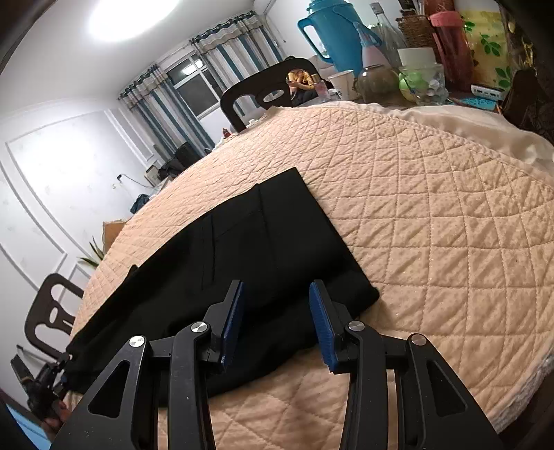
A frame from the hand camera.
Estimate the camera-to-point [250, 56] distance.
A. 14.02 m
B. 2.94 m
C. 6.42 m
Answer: B
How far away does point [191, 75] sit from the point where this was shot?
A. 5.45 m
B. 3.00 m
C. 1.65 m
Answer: B
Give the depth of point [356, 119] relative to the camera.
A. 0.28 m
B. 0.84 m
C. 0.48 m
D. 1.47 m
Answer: A
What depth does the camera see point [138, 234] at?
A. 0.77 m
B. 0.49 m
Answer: B
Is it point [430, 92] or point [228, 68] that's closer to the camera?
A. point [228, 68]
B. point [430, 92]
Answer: B
